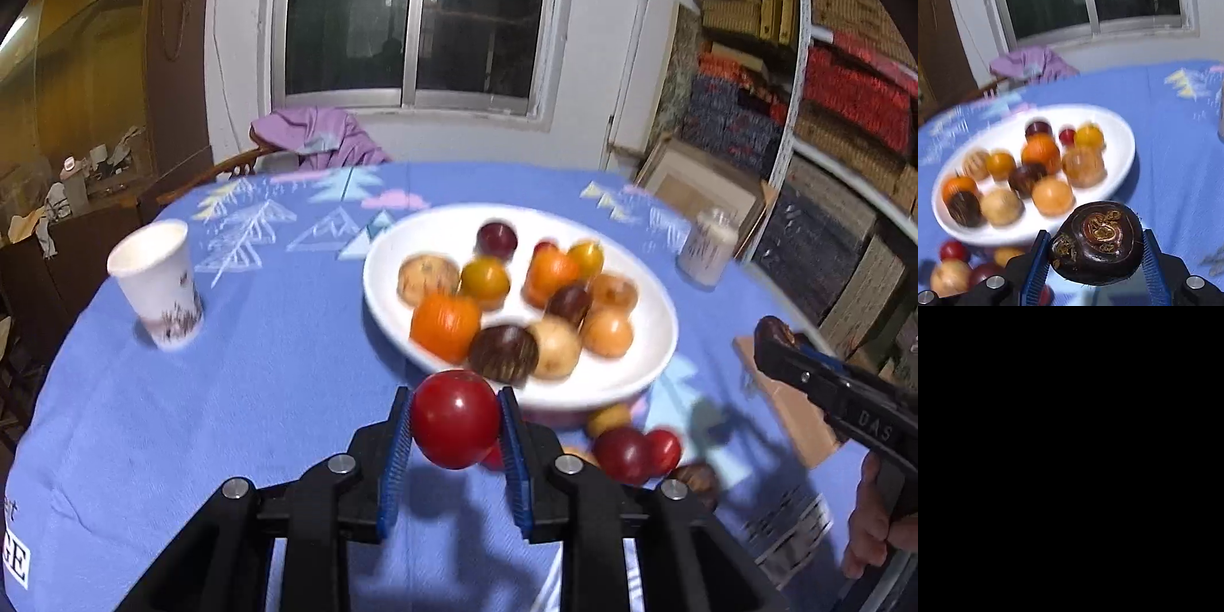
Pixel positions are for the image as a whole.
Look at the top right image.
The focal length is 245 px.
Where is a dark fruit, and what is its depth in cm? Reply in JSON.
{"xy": [1097, 247], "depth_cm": 10.2}
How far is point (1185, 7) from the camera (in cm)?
110.3
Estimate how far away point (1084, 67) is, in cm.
132.3
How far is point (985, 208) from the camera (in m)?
0.218
